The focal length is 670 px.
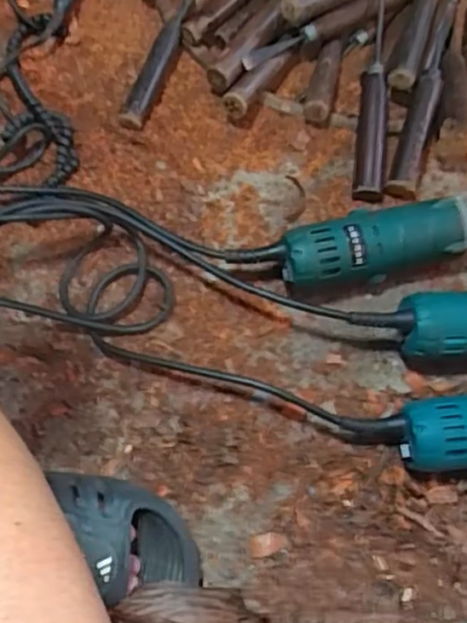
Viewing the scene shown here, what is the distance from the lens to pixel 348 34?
0.64 meters

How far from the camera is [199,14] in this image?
63.0 cm

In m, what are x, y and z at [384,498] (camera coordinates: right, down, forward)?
(0.114, 0.142, 0.516)

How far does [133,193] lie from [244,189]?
3.91 inches

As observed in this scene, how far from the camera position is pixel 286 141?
616mm

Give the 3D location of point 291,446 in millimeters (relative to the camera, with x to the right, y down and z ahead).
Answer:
(45, 106, 532)

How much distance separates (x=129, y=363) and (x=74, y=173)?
0.591ft

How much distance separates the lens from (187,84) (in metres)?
0.63

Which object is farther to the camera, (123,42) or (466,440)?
(123,42)

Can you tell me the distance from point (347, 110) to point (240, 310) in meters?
0.21

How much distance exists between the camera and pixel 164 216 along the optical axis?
1.958 feet

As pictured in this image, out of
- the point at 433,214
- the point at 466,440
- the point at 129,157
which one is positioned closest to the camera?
the point at 466,440

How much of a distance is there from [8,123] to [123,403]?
286 mm

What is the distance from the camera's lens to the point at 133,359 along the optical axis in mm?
546

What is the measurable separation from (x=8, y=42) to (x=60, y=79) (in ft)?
0.23

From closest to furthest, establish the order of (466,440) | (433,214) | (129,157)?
(466,440) → (433,214) → (129,157)

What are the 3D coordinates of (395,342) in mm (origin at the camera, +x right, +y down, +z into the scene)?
(133, 25, 560)

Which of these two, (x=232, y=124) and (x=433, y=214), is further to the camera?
(x=232, y=124)

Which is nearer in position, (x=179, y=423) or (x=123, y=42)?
(x=179, y=423)

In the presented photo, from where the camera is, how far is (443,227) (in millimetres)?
539

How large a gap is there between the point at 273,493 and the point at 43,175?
13.53 inches

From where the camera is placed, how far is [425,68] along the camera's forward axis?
594mm

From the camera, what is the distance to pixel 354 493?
51.6 centimetres
